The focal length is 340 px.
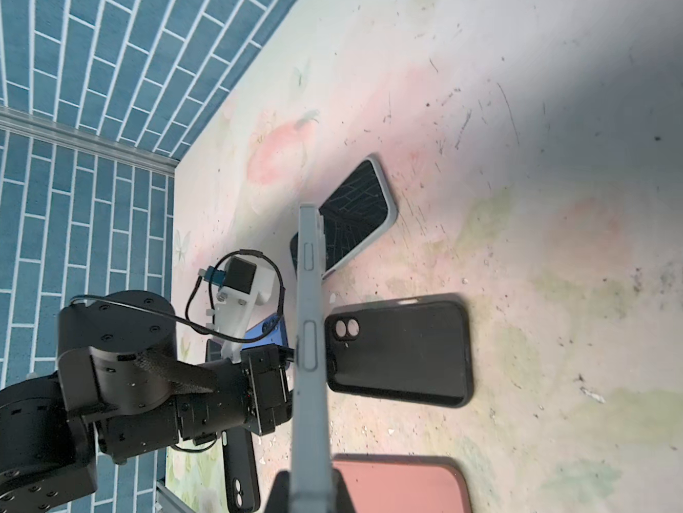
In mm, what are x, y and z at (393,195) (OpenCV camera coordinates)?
(46, -51, 336)

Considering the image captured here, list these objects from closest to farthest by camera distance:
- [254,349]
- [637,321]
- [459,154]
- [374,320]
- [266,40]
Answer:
[637,321] → [254,349] → [459,154] → [374,320] → [266,40]

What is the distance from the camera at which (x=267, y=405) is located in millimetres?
253

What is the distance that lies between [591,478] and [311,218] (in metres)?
0.21

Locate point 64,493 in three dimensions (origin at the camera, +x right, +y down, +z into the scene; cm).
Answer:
(-16.8, 13.4, 18.2)

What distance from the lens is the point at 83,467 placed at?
0.18m

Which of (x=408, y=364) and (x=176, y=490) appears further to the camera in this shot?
(x=176, y=490)

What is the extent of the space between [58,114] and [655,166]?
94.7cm

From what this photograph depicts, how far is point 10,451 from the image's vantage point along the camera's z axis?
0.17m

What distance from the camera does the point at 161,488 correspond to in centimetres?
68.7

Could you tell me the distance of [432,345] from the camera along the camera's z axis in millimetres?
281

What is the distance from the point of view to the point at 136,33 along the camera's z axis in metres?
0.57

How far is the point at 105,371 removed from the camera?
0.18 metres

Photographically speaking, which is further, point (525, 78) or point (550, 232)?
point (525, 78)

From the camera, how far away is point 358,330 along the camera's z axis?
0.34 m

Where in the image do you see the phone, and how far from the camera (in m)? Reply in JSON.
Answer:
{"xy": [307, 341], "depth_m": 0.095}

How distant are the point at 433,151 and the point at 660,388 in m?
0.21

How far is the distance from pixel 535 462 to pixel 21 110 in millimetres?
1003
